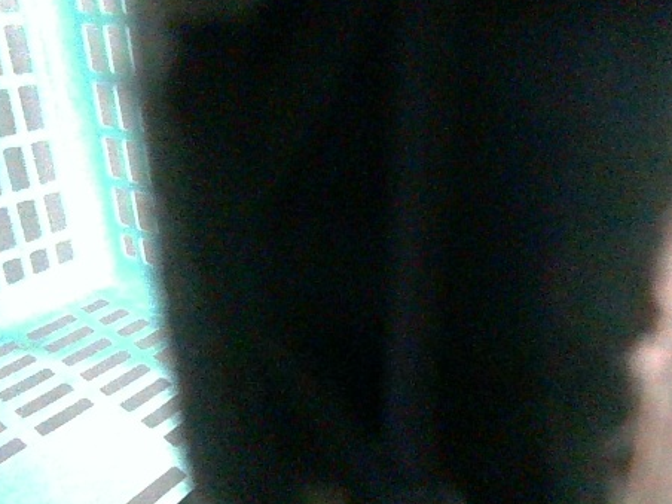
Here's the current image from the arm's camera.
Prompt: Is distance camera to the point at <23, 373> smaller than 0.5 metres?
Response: yep

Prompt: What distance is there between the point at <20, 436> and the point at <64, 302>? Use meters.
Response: 0.088

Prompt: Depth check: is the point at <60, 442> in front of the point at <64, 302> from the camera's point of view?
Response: yep

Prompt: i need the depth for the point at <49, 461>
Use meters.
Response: 0.243

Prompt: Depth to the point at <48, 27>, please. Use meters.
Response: 0.284

